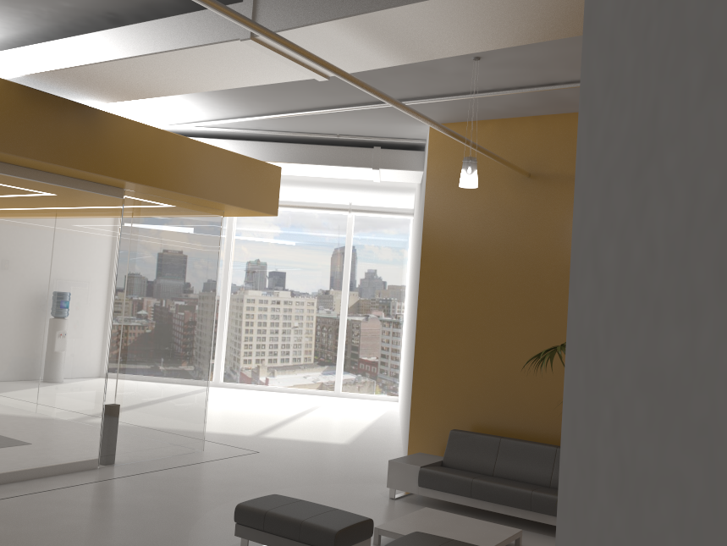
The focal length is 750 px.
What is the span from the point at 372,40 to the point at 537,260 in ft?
13.6

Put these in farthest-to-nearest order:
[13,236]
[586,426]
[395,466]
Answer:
1. [395,466]
2. [13,236]
3. [586,426]

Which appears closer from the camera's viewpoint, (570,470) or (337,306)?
(570,470)

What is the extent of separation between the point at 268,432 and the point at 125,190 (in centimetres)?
495

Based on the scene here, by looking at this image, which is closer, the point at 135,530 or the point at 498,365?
the point at 135,530

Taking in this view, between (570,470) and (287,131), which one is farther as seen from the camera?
(287,131)

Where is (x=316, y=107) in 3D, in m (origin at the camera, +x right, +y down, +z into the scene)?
(-0.58, -2.04, 9.17)

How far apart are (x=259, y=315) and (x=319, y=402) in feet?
9.00

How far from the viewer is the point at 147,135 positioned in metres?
8.48

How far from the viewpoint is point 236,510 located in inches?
241

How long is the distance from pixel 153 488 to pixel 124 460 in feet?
3.88

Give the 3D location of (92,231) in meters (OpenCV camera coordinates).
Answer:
(-3.10, -0.47, 8.49)

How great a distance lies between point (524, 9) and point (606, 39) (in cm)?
378

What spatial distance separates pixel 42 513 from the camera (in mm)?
6800

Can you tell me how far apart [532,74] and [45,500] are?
632cm

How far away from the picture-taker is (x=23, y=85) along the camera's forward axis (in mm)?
7140

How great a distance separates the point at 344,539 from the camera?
5705mm

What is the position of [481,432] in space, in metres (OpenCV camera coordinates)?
(1.39, 1.88, 8.96)

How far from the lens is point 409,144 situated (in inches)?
428

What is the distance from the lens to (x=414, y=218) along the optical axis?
14407 mm

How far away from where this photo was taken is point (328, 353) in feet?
57.8

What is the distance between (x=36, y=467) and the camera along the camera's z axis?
26.3 feet

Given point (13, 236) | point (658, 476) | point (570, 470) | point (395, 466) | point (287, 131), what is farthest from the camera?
point (287, 131)
